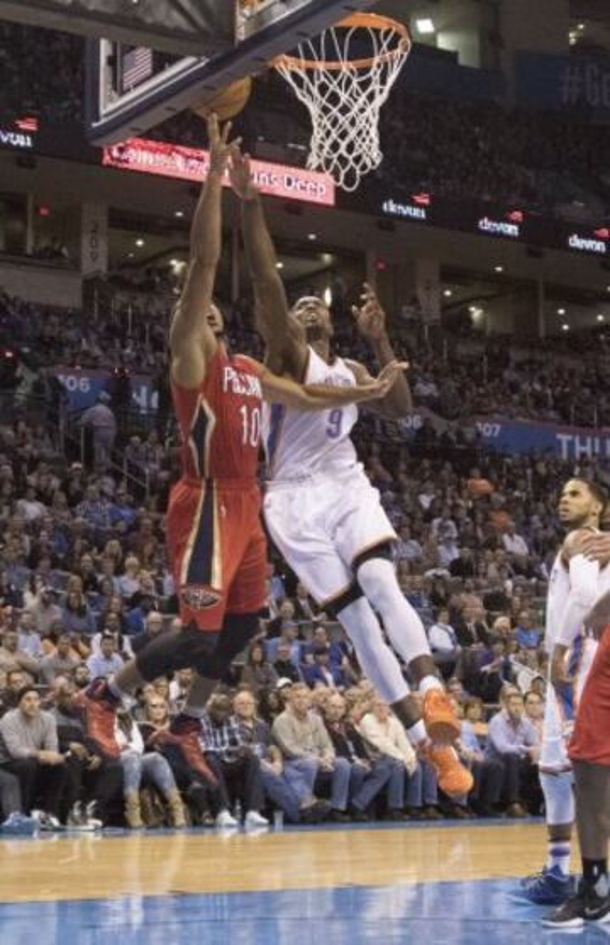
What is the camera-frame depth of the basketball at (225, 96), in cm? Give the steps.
Edges: (193, 112), (251, 85)
Physical size parallel to the image plane ≈ 28.8 cm
Apparent size = √((251 − 193)² + (112 − 85)²) = 64 px
Focal length ≈ 1500 px
Depth = focal length × physical size ÷ apparent size = 1500 × 28.8 ÷ 64 = 675.0 cm
